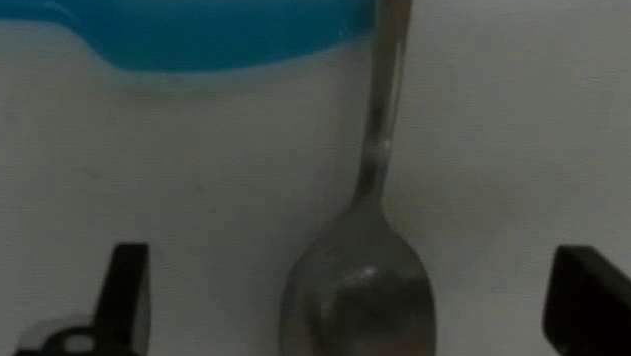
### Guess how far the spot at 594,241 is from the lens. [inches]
Around 8.5 inches.

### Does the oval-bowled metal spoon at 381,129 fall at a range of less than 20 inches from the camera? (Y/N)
Y

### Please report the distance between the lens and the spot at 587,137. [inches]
8.4 inches from the camera.

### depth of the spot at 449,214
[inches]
The depth is 8.1 inches.

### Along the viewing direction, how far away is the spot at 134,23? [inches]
Estimated at 7.0 inches.

